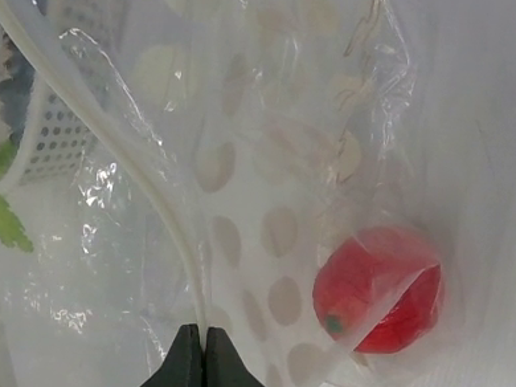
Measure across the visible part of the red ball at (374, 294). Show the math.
True size ≈ 8.1 cm
Opposite edges: (327, 330), (434, 250)
Size in pixels = √((434 − 327)² + (330 − 250)²) = 134 px
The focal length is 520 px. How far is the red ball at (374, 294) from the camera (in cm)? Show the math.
Distance from the camera = focal length × true size ÷ size in pixels = 520 × 8.1 ÷ 134 = 31.4 cm
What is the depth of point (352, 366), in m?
0.337
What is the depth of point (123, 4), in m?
0.400
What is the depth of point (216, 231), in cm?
37.8
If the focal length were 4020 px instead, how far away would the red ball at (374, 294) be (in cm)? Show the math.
Distance from the camera = focal length × true size ÷ size in pixels = 4020 × 8.1 ÷ 134 = 243.0 cm
